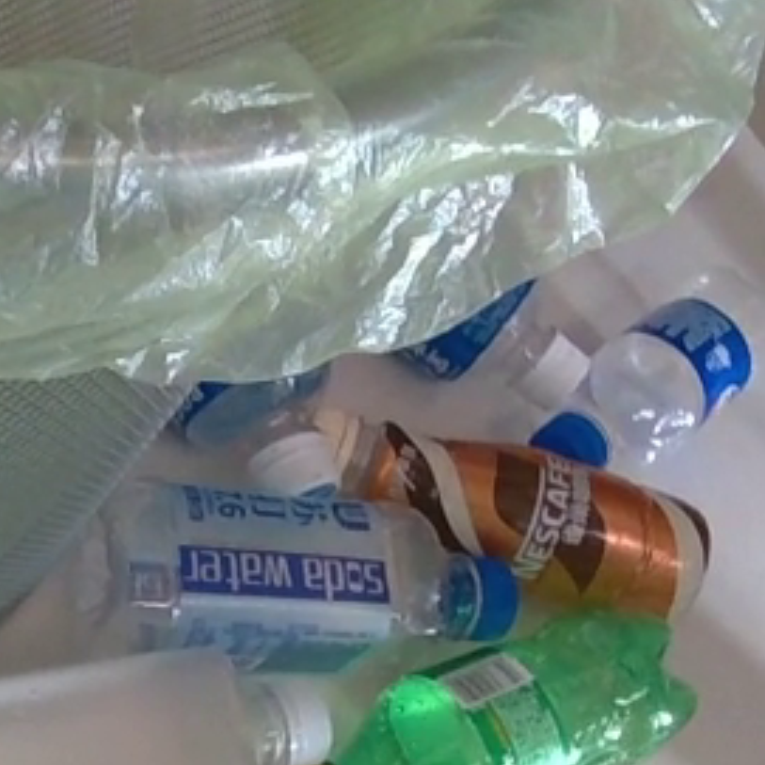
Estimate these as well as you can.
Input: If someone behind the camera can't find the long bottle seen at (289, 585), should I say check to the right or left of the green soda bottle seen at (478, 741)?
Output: Left
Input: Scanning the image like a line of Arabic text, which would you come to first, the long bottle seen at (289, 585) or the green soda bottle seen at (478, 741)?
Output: The green soda bottle
